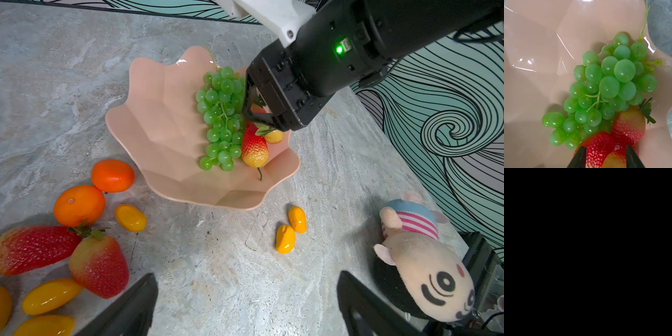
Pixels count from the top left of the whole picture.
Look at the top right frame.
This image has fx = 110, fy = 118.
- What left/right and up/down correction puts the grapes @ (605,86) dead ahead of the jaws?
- That's 0.2 cm to the right and 4.5 cm up.
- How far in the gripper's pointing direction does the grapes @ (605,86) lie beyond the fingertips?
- 2.6 cm from the fingertips.
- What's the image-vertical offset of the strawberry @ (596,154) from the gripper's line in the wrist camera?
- A correction of 2.9 cm down.
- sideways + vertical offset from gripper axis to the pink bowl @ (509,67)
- Jog 11.3 cm to the left and 4.7 cm up.
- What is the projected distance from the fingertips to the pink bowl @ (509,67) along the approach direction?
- Close to 7.1 cm.
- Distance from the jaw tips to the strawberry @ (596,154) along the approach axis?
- 1.8 cm or so.
